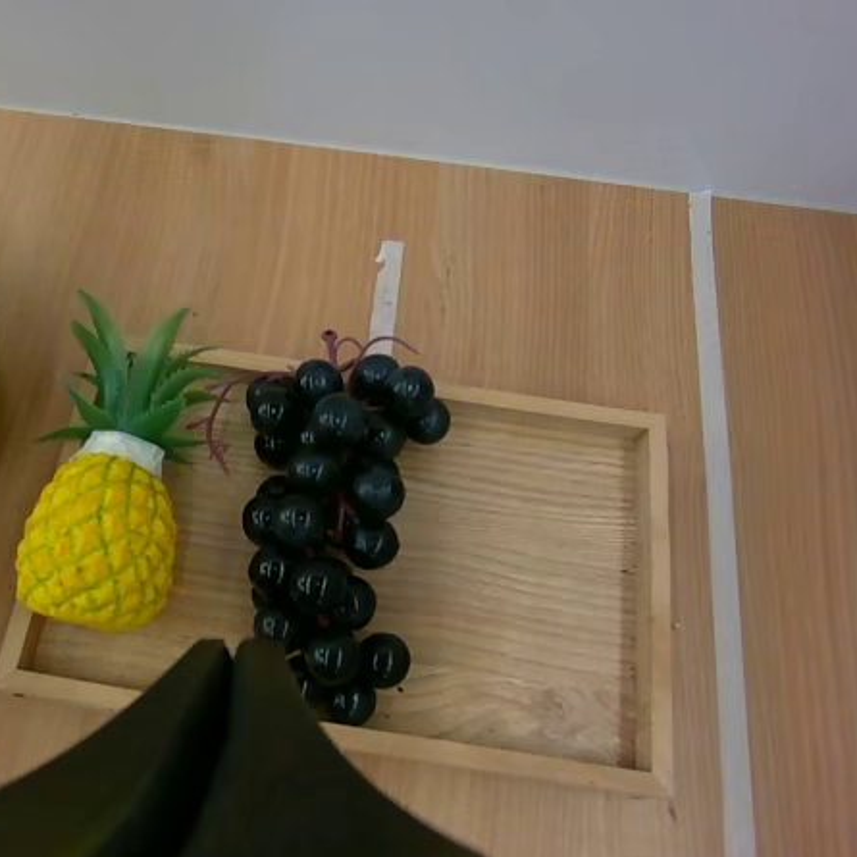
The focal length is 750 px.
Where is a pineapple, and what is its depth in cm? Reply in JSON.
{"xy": [95, 557], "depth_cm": 26.3}
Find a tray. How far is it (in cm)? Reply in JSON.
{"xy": [528, 586], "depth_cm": 31.9}
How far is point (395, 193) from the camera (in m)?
0.404
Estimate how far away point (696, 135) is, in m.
0.374
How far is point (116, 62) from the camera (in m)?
0.384
